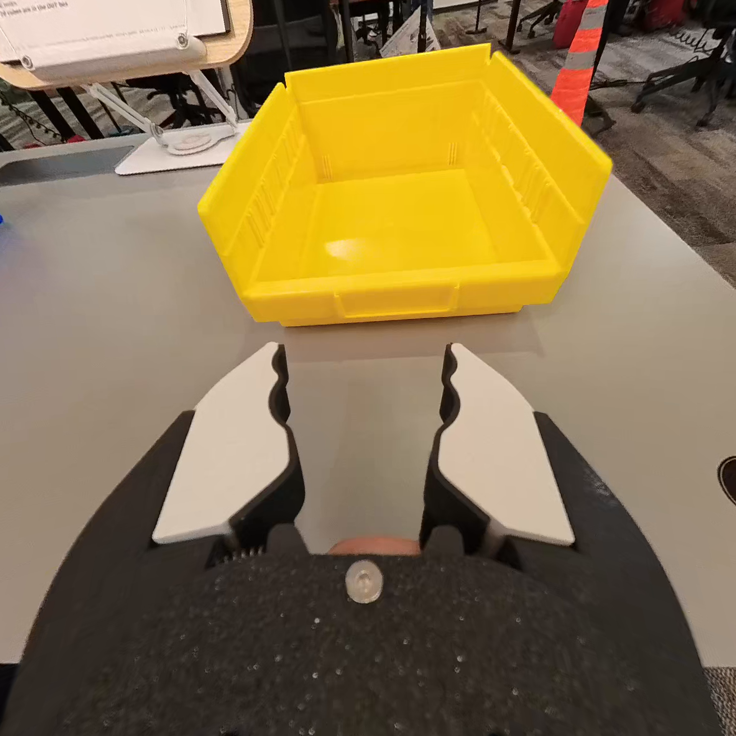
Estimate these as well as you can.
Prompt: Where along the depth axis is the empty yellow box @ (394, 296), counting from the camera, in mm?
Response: About 199 mm.

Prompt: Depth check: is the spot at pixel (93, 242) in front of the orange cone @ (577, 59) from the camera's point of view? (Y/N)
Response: Y.

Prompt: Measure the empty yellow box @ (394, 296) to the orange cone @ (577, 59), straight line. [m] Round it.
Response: About 1.87 m.

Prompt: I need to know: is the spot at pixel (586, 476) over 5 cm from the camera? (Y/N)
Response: Y.

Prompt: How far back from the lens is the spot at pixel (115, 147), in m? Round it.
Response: About 0.57 m.

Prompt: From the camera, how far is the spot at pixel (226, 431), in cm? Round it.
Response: About 8 cm.

